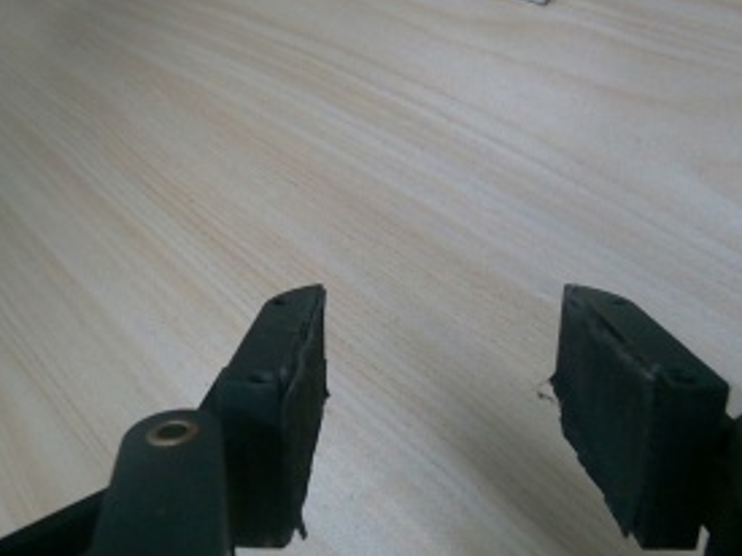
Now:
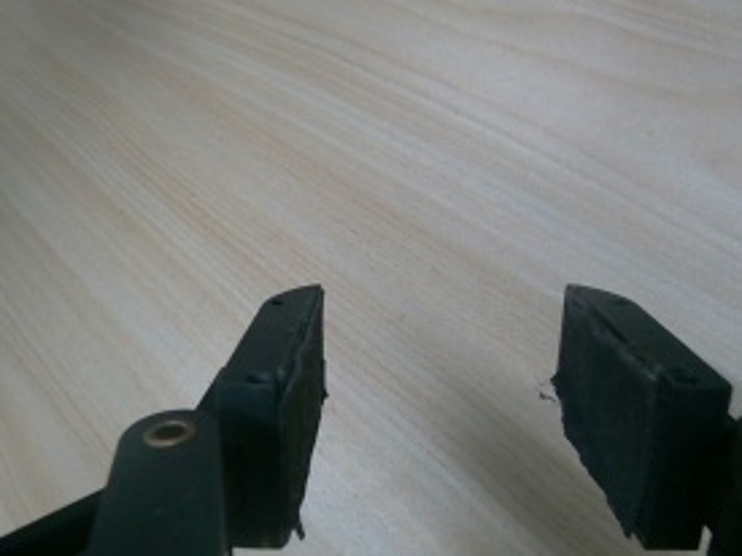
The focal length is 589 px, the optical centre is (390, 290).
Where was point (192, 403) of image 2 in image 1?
[194, 404]
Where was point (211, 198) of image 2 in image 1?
[210, 204]
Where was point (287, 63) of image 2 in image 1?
[284, 71]
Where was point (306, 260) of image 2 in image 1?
[302, 265]
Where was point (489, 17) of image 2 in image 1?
[482, 26]
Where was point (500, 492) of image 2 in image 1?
[493, 491]
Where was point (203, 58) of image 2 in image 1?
[201, 66]
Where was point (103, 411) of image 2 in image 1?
[103, 414]
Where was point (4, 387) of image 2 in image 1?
[5, 391]
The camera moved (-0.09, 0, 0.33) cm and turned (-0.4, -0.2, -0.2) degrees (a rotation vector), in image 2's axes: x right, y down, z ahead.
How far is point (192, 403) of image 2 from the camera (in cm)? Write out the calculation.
In image 1: (194, 404)
Lens distortion: small
Corrected for the turn = (194, 404) rotated by (0.4, 0.2, 0.2) degrees = (196, 399)
Shift in x = 196 - 192 = 4 px, too small to triangulate
Depth by eye ≈ 17.0 cm
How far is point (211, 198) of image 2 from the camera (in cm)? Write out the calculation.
In image 1: (210, 204)
Lens distortion: small
Corrected for the turn = (210, 204) rotated by (0.4, 0.2, 0.2) degrees = (212, 199)
Shift in x = 212 - 211 = 1 px, too small to triangulate
Depth by eye ≈ 19.7 cm
